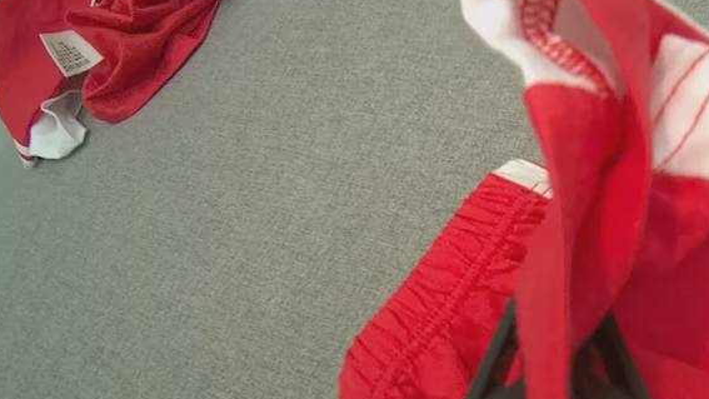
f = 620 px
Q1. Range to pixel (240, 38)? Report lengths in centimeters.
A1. About 38.8 cm from the camera.

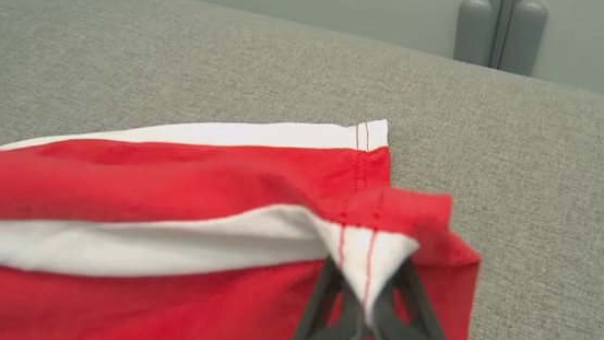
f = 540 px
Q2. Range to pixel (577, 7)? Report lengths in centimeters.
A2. About 57.3 cm from the camera.

